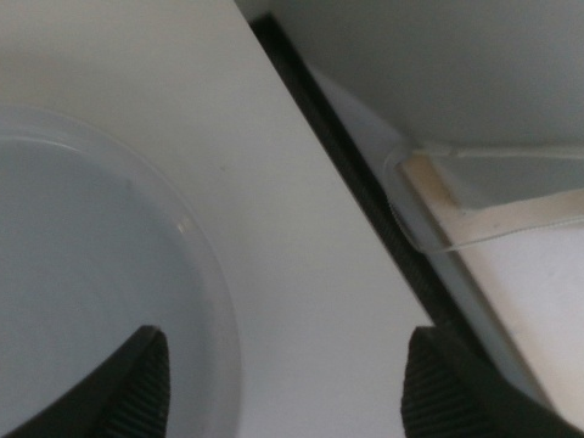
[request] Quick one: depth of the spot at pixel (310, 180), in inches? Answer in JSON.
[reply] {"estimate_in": 8}
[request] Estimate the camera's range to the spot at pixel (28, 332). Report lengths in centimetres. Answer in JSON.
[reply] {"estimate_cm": 20}
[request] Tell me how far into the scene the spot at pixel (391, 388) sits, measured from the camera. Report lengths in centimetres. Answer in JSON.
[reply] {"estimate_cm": 20}
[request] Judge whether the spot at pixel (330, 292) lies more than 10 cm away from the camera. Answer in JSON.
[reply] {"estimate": true}
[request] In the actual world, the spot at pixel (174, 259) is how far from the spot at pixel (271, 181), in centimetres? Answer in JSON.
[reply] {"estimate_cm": 5}
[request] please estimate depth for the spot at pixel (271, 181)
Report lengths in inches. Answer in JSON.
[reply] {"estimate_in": 8}
